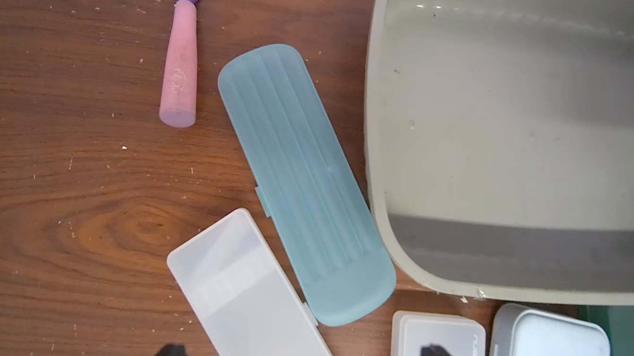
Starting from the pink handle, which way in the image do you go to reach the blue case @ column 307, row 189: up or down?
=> Down.
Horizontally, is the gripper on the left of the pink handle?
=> No.
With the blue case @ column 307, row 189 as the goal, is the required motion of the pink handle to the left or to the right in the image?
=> Right.
